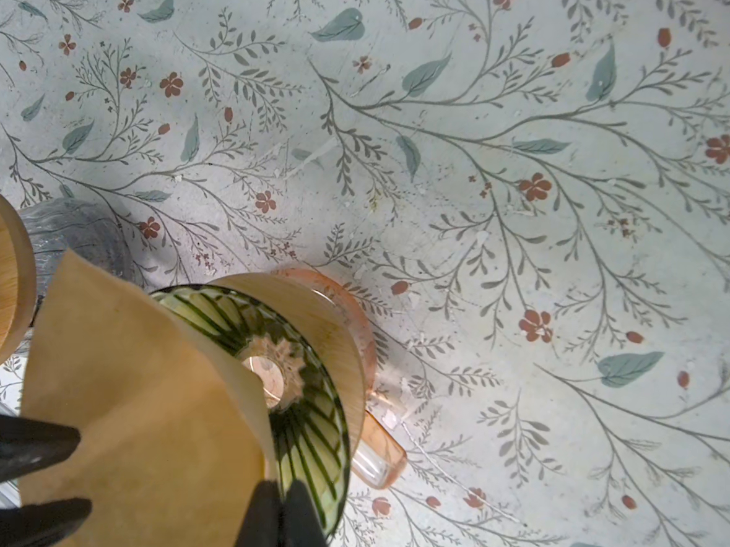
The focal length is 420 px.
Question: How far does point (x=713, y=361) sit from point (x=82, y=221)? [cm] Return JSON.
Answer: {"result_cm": 37.4}

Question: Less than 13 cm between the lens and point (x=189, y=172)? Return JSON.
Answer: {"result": false}

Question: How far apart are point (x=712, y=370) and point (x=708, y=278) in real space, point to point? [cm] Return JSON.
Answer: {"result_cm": 4.7}

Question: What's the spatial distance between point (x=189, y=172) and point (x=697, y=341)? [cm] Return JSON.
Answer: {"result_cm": 31.5}

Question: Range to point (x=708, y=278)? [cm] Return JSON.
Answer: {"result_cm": 26.6}

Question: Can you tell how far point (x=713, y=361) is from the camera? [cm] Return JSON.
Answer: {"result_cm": 26.8}

